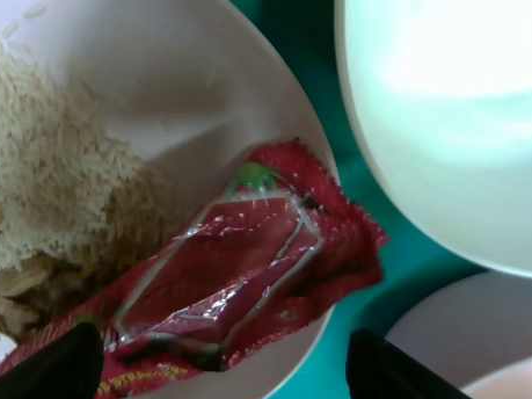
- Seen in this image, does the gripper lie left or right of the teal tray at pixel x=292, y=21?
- Left
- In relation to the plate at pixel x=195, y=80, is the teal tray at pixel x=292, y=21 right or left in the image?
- Right
